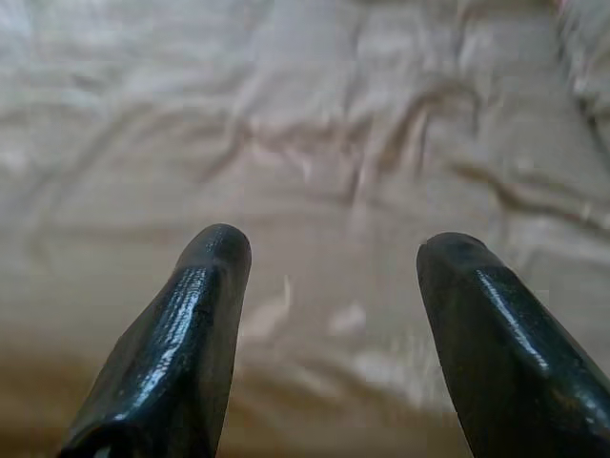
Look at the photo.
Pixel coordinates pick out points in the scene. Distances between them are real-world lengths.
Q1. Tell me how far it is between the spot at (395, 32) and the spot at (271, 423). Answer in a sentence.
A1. Going straight from the spot at (395, 32) to the spot at (271, 423) covers 50.0 cm.

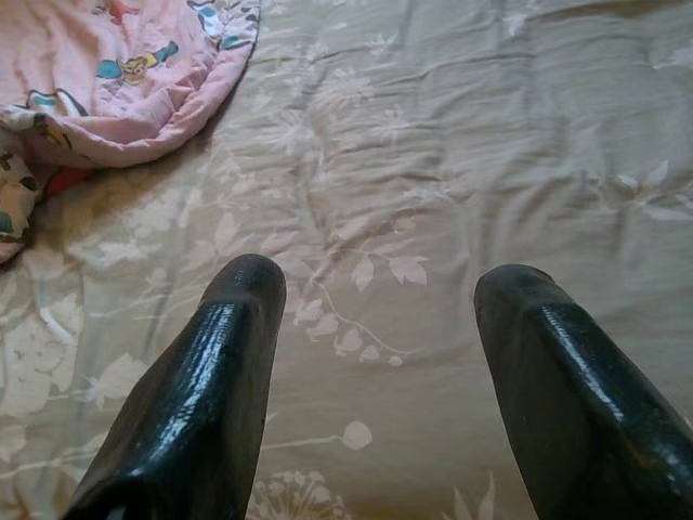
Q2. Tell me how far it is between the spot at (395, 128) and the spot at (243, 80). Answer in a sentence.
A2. Going straight from the spot at (395, 128) to the spot at (243, 80) covers 24.7 cm.

